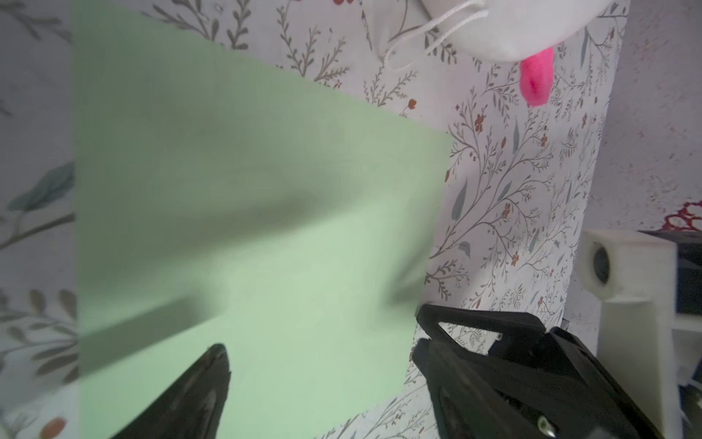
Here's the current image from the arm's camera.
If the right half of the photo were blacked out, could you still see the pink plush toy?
no
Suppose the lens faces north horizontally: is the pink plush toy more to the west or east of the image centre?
east
